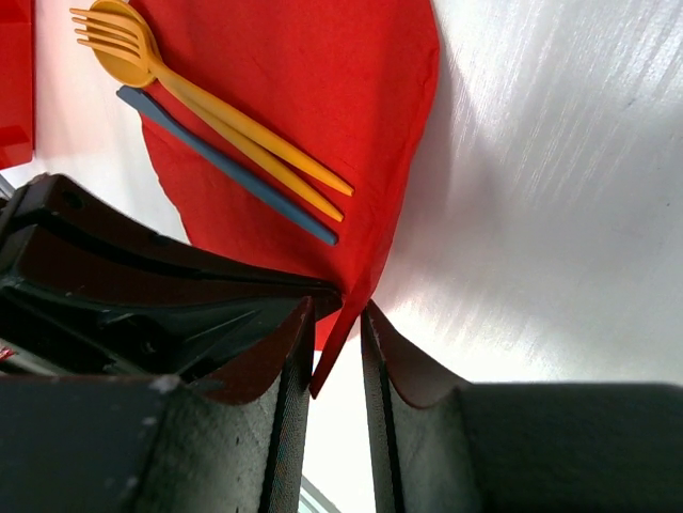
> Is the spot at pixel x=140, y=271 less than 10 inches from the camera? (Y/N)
Y
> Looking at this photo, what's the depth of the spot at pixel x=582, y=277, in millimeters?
That's 123 millimeters.
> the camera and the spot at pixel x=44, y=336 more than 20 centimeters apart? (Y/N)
N
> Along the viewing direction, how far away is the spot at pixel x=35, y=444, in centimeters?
About 3.0 centimeters from the camera.
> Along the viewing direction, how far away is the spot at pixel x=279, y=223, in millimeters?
206 millimeters or so.
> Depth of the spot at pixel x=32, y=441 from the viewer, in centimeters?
Roughly 3.0 centimeters from the viewpoint.
